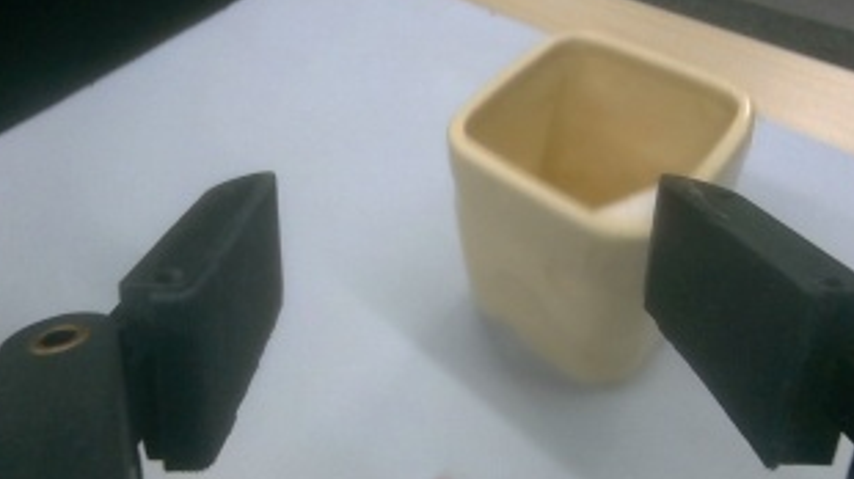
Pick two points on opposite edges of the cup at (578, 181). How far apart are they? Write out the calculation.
Real size ≈ 12.6 cm
Edge pixels: (510, 327), (641, 48)
Size in the image = sqrt((641 - 510)^2 + (327 - 48)^2) = 308 px
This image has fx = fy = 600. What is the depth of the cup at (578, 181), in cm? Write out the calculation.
Depth = focal length * real size / size in the image = 600 * 12.6 / 308 = 24.5 cm
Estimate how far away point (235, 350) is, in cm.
7.7
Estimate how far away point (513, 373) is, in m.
0.261
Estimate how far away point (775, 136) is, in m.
0.333
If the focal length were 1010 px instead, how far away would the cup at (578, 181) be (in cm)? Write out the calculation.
Depth = focal length * real size / size in the image = 1010 * 12.6 / 308 = 41.3 cm
